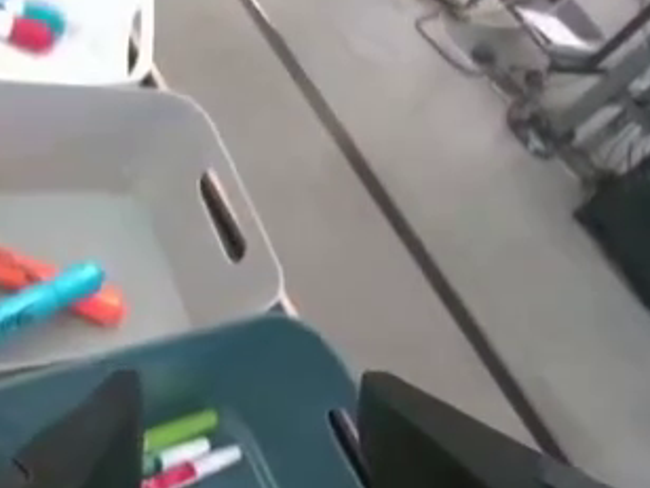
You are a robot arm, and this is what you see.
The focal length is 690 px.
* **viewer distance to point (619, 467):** 1.93 meters
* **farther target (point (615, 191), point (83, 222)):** point (615, 191)
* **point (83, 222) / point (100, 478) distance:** 0.33 meters
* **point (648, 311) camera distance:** 2.48 meters
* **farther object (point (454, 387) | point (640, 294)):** point (640, 294)
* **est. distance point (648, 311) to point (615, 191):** 0.41 meters
